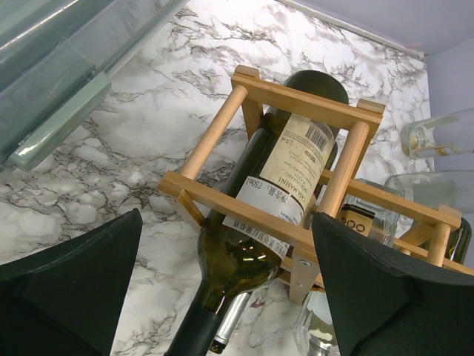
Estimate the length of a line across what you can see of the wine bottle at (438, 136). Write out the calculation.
True span ≈ 8.7 cm
Opposite edges: (436, 117), (441, 155)
Apparent span = √((441 − 436)² + (155 − 117)²) = 38 px
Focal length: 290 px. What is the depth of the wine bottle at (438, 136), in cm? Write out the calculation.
Depth = focal length × true span / apparent span = 290 × 8.7 / 38 = 66.4 cm
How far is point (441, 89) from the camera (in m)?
0.776
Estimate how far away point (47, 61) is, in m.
0.146
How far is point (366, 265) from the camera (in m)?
0.085
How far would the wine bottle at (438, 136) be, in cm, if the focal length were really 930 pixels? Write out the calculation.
Depth = focal length × true span / apparent span = 930 × 8.7 / 38 = 212.9 cm
